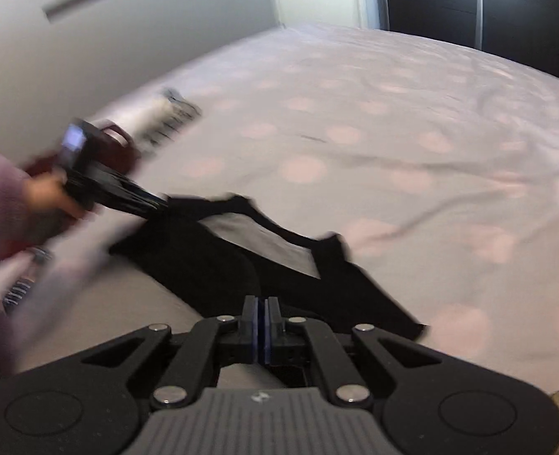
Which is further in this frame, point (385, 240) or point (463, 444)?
point (385, 240)

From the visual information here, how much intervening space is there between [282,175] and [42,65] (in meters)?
1.59

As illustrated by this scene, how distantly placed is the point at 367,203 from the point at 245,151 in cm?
24.6

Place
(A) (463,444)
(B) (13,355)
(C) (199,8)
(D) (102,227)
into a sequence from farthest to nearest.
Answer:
1. (C) (199,8)
2. (D) (102,227)
3. (B) (13,355)
4. (A) (463,444)

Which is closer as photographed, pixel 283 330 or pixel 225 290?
pixel 283 330

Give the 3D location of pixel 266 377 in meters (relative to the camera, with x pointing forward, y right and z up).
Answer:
(0.282, -0.011, -0.147)

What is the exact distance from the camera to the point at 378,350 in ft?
0.24

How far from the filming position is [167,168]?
0.55 m

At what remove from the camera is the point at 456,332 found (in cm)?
29.0

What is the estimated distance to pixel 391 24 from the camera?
6.112ft

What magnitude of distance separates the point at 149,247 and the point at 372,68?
2.573ft

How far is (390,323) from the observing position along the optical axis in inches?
11.38

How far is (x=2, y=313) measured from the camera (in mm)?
355

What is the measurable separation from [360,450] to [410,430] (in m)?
0.01

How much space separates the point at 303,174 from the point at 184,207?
192mm

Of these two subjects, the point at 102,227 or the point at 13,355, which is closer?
the point at 13,355

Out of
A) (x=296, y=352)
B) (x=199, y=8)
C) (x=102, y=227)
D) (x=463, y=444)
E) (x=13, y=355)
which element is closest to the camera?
(x=463, y=444)

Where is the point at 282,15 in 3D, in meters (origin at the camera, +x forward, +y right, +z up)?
(2.276, 0.052, 1.849)

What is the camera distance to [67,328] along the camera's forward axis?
33.3 cm

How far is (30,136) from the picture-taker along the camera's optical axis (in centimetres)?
122.5

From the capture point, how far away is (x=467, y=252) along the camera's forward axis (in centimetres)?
35.7

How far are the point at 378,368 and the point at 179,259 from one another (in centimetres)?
35.2

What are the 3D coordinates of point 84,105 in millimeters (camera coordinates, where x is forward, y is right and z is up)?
(1433, -1110, 706)
